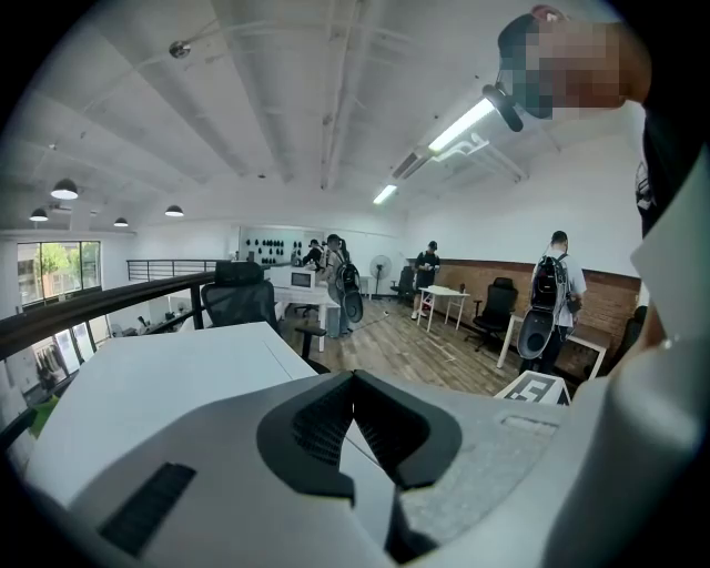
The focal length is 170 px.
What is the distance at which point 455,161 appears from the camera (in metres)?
2.452

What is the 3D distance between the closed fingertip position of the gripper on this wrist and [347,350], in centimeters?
222.5

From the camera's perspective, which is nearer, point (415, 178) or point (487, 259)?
point (487, 259)

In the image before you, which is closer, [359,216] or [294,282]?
[294,282]

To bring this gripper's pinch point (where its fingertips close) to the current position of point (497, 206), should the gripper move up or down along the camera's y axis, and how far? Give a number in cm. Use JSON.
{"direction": "up", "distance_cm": 147.0}

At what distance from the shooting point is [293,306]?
3.776 meters

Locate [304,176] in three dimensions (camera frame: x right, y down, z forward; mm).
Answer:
(-1442, -3130, 4275)

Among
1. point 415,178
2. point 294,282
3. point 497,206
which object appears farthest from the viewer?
point 415,178

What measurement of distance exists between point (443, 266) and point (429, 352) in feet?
7.751

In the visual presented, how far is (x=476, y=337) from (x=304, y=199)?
18.412 feet

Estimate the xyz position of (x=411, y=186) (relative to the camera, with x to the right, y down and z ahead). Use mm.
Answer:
(1479, -2551, 3889)

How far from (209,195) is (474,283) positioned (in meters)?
7.563

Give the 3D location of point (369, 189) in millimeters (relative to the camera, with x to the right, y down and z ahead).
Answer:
(474, -2888, 4652)

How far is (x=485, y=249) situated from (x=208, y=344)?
3.724 m

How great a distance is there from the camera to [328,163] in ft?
11.048

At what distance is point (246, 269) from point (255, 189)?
4875 millimetres

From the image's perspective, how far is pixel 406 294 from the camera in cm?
474.4

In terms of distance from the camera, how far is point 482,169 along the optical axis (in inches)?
92.73

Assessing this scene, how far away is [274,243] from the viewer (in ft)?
17.430

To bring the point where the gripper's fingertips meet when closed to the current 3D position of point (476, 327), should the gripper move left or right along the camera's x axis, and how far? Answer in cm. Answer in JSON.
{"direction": "right", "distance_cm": 237.6}

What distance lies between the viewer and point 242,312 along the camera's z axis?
1007mm

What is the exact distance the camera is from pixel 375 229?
5129 mm

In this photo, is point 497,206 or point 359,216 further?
point 359,216

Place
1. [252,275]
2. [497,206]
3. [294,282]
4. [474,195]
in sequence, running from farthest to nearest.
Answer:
[474,195] > [497,206] > [294,282] > [252,275]

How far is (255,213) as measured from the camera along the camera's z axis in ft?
14.668

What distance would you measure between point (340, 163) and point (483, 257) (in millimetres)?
3766

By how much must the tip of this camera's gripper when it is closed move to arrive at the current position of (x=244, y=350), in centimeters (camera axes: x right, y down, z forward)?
(-16.1, 3.9, 9.2)
